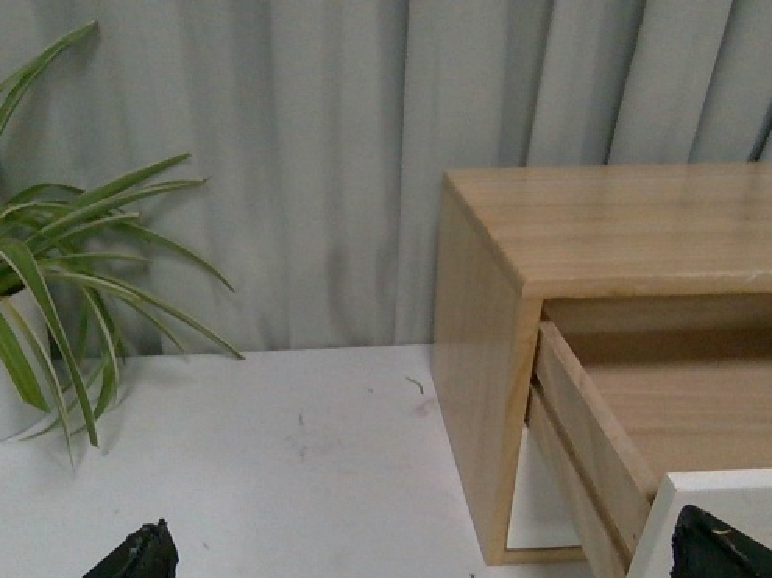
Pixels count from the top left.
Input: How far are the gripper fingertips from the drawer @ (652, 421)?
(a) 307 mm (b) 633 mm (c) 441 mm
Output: a
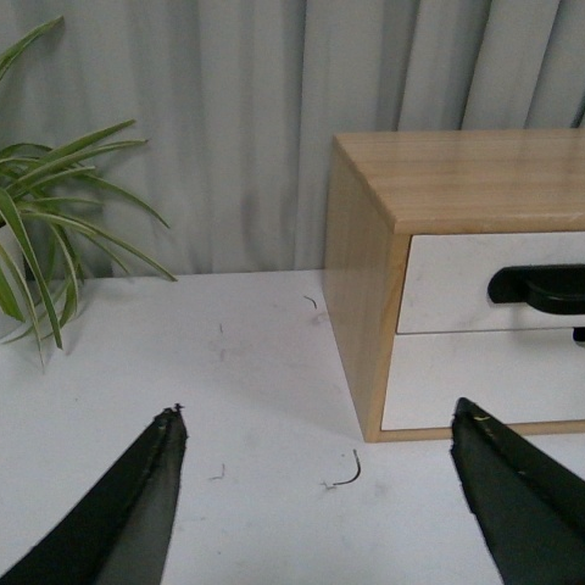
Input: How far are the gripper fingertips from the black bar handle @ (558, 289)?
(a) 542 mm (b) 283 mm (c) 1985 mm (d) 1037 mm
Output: b
